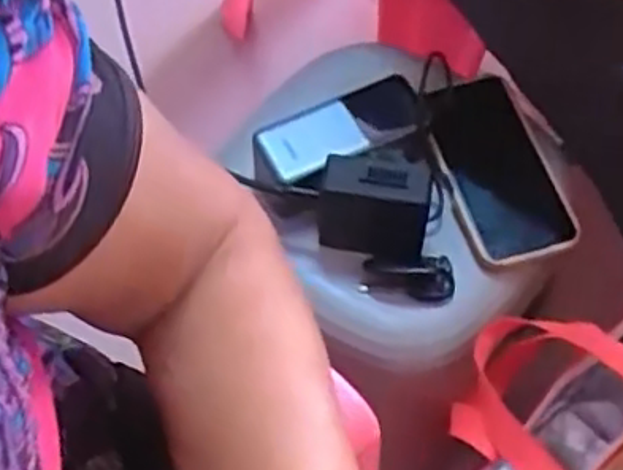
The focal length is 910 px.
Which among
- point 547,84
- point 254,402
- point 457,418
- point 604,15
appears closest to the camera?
point 254,402

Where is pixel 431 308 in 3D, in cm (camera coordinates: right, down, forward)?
(8.6, 5.3, 64.7)

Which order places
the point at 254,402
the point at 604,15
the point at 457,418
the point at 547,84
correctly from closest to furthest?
1. the point at 254,402
2. the point at 457,418
3. the point at 604,15
4. the point at 547,84

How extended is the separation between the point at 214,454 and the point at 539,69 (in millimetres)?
573

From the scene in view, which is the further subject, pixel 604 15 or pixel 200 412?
pixel 604 15

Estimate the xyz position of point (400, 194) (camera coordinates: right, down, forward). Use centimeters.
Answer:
(6.0, -2.7, 61.5)

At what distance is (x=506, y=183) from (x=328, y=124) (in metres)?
0.148

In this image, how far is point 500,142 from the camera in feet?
2.333

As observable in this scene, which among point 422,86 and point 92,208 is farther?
point 422,86

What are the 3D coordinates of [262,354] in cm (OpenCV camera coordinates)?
(-1.8, 4.3, 32.7)

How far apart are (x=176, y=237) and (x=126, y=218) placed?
19 mm

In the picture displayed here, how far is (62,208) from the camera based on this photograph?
0.281 metres

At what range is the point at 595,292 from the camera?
837mm

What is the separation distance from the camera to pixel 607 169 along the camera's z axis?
2.706 feet

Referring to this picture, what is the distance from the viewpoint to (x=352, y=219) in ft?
2.092

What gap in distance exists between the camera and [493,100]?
712 mm

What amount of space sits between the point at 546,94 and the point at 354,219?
27.6 centimetres

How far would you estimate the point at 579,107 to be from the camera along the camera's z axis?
31.24 inches

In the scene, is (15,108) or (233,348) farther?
(233,348)

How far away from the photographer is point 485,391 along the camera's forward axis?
0.612 meters

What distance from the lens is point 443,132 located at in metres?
0.723

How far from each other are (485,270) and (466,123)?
129mm
